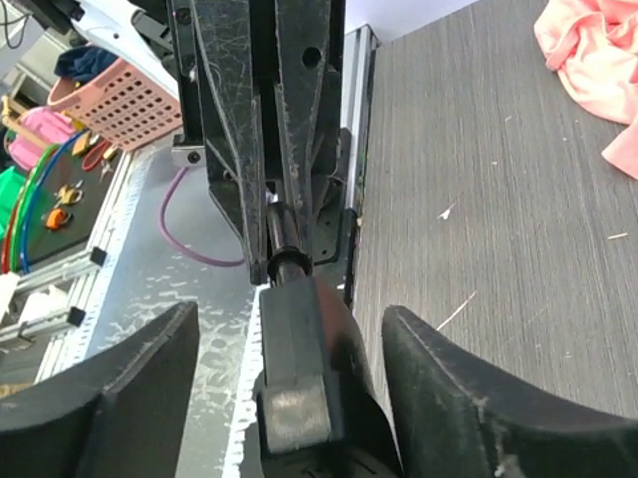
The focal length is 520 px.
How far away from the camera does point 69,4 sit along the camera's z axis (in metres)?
0.48

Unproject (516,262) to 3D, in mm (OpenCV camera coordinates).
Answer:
(172, 20, 461)

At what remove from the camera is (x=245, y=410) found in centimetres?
54.3

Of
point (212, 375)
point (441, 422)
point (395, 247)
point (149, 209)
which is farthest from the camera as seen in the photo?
point (149, 209)

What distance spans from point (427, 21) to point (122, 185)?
0.63 m

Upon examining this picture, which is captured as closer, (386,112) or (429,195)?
(429,195)

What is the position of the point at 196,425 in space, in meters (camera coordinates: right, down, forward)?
(-0.137, 0.209, 0.572)

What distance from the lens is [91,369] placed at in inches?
3.60

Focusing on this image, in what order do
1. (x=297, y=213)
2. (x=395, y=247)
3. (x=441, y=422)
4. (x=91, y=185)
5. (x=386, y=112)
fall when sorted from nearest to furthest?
(x=441, y=422), (x=297, y=213), (x=395, y=247), (x=386, y=112), (x=91, y=185)

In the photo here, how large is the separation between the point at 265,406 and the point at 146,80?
2.890ft

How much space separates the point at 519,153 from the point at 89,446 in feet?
1.69

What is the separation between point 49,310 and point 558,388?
2.740ft

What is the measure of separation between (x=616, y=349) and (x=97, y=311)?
723mm

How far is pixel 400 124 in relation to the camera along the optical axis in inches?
25.25

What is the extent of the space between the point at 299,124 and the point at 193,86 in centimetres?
6.4

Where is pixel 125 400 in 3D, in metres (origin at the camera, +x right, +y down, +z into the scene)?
(-0.032, 0.027, 0.084)

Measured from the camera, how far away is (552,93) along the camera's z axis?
0.54 meters

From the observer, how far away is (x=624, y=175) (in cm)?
44.6

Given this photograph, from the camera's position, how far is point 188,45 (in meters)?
0.21

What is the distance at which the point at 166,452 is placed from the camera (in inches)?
4.39

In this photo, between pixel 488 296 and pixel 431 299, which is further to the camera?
pixel 431 299

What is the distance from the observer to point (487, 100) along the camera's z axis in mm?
580

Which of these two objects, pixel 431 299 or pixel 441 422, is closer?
pixel 441 422
